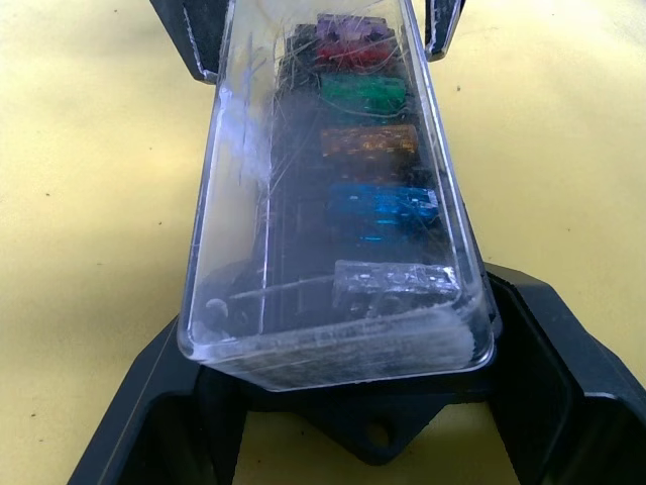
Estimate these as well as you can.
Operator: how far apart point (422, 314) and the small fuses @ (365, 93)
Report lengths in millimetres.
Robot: approx 55 millimetres
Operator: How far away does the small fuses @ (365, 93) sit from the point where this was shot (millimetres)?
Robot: That's 91 millimetres.
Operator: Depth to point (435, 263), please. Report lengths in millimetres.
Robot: Approximately 64 millimetres.
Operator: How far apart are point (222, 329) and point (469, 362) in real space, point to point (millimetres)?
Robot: 45 millimetres
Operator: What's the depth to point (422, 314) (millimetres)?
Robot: Somewhere near 59 millimetres.
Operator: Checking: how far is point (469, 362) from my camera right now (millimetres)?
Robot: I'd estimate 72 millimetres.
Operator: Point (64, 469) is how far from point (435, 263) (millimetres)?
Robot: Around 78 millimetres, point to point.
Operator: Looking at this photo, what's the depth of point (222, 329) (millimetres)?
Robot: Approximately 62 millimetres.
